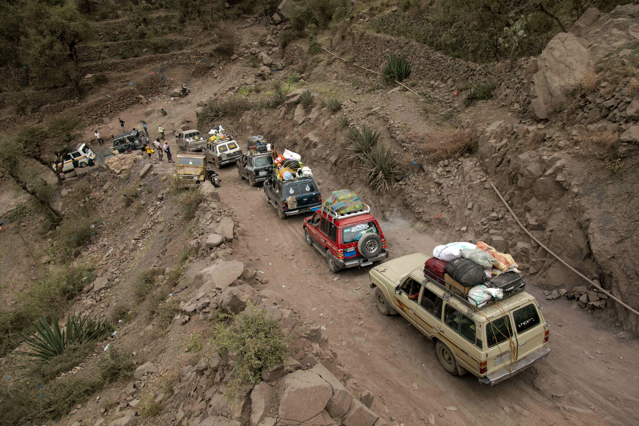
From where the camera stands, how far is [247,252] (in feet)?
36.0

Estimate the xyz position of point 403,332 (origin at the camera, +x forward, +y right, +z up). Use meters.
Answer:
(7.23, 1.78, -2.54)

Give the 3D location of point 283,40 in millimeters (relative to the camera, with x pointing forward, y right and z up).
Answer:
(31703, -3321, 16068)

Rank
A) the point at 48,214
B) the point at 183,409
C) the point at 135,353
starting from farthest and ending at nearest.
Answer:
the point at 48,214
the point at 135,353
the point at 183,409

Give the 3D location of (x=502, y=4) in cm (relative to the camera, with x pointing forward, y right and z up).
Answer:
(1386, 743, 850)

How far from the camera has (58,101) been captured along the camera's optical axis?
1246 inches

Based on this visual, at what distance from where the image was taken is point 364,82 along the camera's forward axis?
1972cm

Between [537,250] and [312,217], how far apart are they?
6.30m

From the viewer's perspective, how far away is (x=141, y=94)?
32.4 meters

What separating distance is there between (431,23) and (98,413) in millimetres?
20126

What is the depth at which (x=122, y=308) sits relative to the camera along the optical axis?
1041 cm

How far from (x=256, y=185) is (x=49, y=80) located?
28.4m

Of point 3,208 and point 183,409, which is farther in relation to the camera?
point 3,208

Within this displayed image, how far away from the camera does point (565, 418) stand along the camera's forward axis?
500cm

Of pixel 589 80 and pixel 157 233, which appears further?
pixel 157 233

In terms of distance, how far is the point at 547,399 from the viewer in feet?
17.6

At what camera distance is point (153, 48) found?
34844mm

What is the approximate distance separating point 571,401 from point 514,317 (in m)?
1.58

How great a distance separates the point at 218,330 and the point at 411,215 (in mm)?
7571

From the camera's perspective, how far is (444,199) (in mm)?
10594

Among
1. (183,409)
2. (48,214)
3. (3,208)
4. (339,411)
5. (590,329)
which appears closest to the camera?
(339,411)

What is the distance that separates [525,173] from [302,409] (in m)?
7.59

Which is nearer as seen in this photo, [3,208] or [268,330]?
[268,330]
